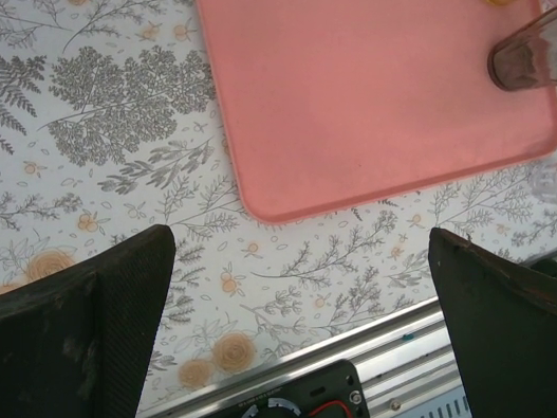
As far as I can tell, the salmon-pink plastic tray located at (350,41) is 42.4 cm from the camera.
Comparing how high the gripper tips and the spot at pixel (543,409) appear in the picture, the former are higher.
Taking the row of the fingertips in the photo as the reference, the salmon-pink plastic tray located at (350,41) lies above it.
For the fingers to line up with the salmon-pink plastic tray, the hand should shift 5.1 cm right.
